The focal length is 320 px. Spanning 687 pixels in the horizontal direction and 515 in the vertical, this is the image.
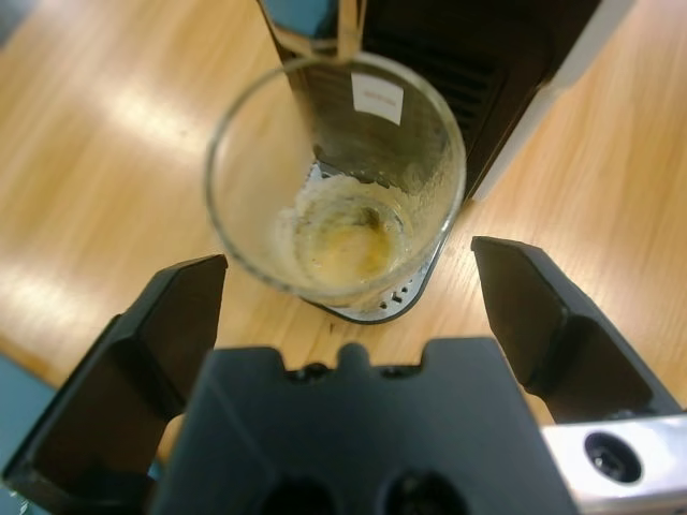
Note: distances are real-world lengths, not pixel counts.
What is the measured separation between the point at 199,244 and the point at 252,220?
0.376 ft

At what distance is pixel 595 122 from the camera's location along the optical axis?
19.5cm

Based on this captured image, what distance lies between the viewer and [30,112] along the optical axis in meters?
0.240

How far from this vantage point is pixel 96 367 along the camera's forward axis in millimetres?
64

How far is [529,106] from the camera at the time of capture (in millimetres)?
103

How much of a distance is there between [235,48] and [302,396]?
271 millimetres

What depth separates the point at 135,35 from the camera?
24.3 centimetres

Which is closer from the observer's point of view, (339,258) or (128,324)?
(128,324)

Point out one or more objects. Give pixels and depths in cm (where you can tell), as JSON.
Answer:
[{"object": "coffee", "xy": [344, 238], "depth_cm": 16.6}, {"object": "clear tumbler", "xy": [336, 191]}]

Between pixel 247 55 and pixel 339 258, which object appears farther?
pixel 247 55

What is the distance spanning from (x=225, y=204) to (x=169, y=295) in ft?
0.098

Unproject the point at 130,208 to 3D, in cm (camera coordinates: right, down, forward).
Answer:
(-14.9, -4.7, 21.4)

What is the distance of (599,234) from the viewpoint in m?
0.183

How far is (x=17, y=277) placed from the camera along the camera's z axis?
21.3 centimetres

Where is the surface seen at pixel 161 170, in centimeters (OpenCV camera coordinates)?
(-12.9, -7.4, 21.8)

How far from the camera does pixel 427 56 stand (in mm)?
88

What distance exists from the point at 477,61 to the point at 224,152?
0.072 metres

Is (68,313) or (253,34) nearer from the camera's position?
(68,313)
